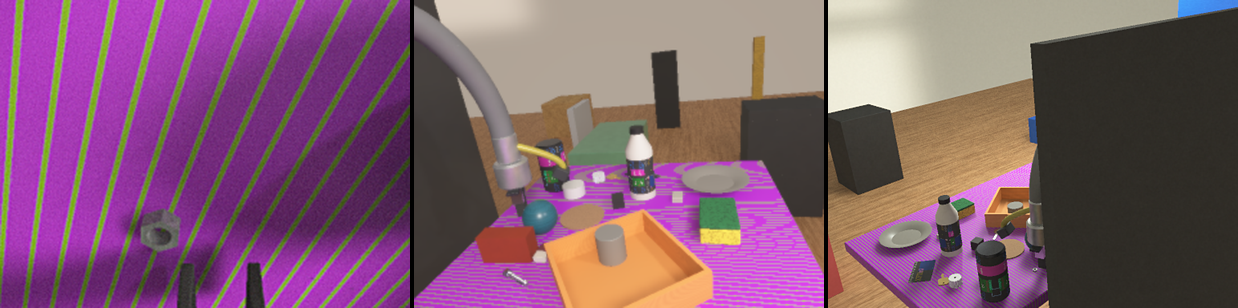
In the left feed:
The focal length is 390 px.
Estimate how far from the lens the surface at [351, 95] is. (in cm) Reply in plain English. Somewhere near 8.3 cm.
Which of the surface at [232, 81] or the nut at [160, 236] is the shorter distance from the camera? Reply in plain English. The surface at [232, 81] is the nearer one.
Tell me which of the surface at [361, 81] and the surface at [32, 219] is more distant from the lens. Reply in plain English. the surface at [32, 219]
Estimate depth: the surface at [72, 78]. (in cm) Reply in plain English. Approximately 8.3 cm.
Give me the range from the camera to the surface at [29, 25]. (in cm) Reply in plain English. 7.8 cm.
